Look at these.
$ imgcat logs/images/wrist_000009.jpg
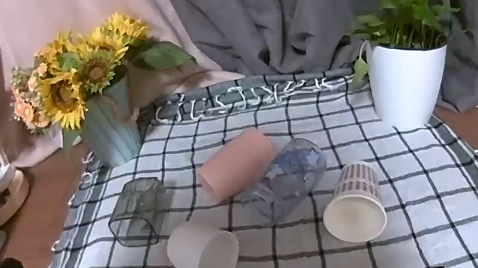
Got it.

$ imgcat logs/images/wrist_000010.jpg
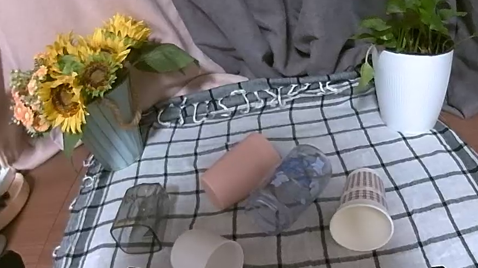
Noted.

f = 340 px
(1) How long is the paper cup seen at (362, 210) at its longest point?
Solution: Estimated 9.8 cm.
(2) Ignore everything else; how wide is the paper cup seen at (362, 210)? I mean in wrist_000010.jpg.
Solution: Maybe 6.6 cm.
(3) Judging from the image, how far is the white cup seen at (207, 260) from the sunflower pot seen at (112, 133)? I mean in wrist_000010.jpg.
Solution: 35.1 cm
